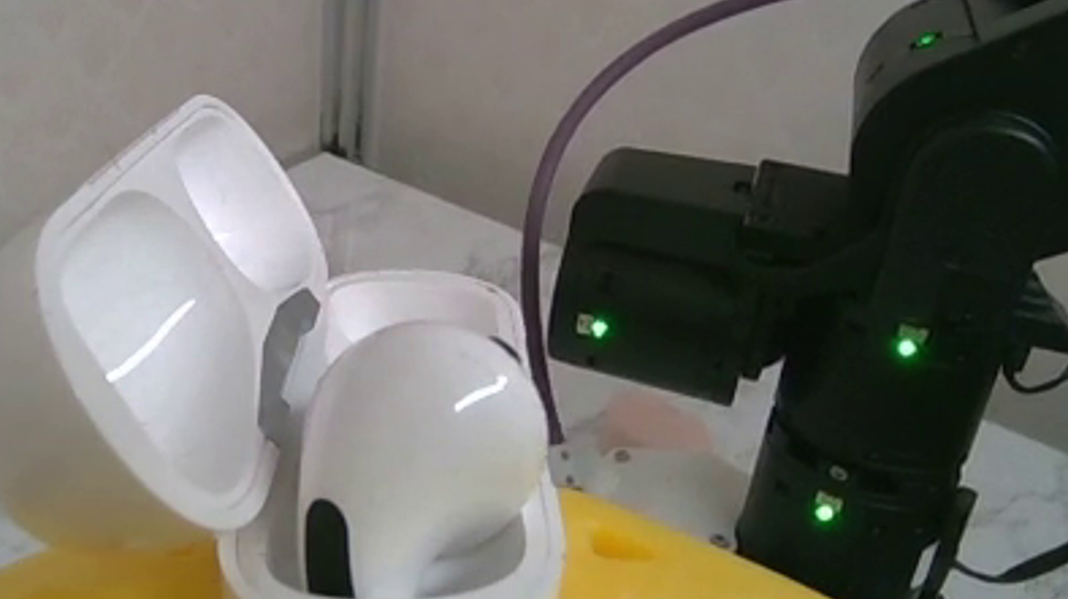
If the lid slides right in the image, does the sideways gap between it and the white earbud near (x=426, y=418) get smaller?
Yes.
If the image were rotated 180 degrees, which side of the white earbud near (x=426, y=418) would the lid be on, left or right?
Right.
